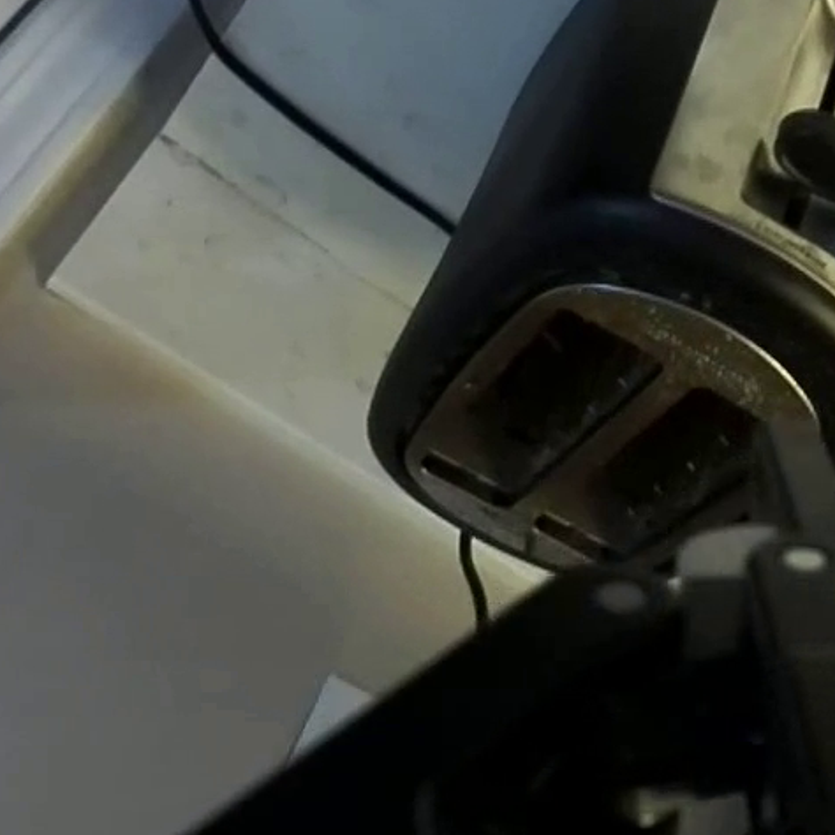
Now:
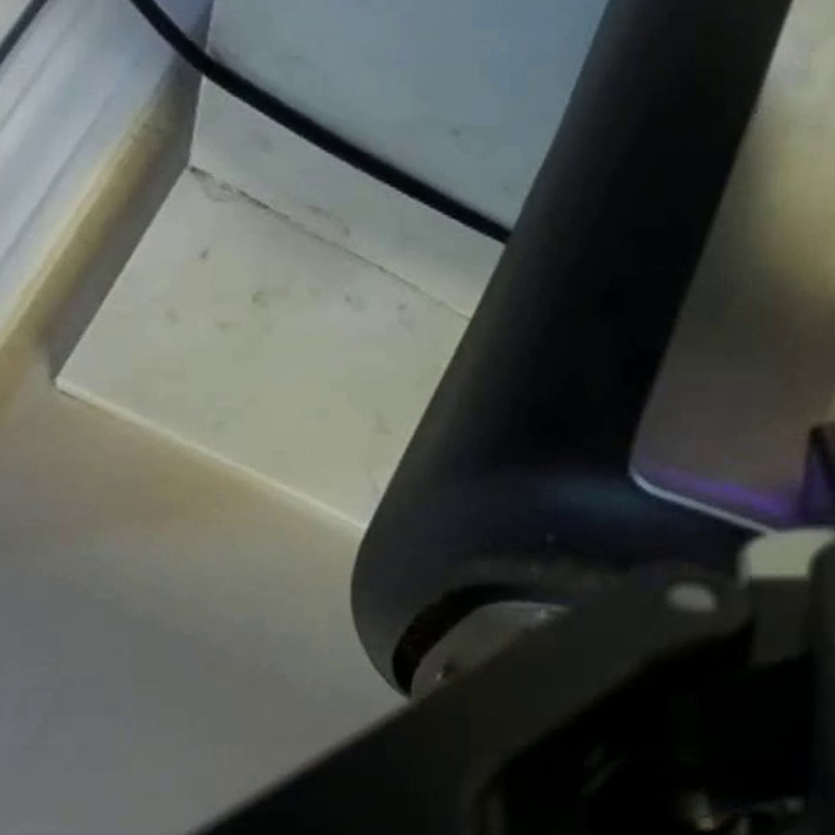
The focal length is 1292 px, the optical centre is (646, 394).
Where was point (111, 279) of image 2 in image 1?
[95, 211]
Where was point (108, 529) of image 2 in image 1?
[78, 401]
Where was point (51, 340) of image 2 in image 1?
[39, 252]
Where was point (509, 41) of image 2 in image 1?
[476, 53]
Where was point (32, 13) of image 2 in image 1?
[42, 1]
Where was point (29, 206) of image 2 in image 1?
[32, 146]
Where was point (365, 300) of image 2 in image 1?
[294, 254]
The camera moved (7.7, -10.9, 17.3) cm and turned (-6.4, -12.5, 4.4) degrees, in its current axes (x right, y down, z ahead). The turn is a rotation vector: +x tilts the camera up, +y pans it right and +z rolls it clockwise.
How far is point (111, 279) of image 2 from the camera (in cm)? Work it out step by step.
In image 1: (95, 211)
Lens distortion: small
Without the rotation = (95, 211) rotated by (6.4, 12.5, -4.4) degrees = (380, 108)
Disparity in x = 380 - 111 = 269 px
Pixels from centre = 380 - 646 = -266 px
Depth = (focal length * move right - pixels from centre * move ahead) / disparity = (1292 * 7.7 - (-266) * 17.3) / 269 = (9948.4 - (-4601.8)) / 269 = 14550.2 / 269 = 54.1 cm
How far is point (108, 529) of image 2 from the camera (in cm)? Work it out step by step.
In image 1: (78, 401)
Lens distortion: small
Without the rotation = (78, 401) rotated by (6.4, 12.5, -4.4) degrees = (385, 291)
Disparity in x = 385 - 108 = 277 px
Pixels from centre = 385 - 646 = -261 px
Depth = (focal length * move right - pixels from centre * move ahead) / disparity = (1292 * 7.7 - (-261) * 17.3) / 277 = (9948.4 - (-4515.3)) / 277 = 14463.7 / 277 = 52.2 cm
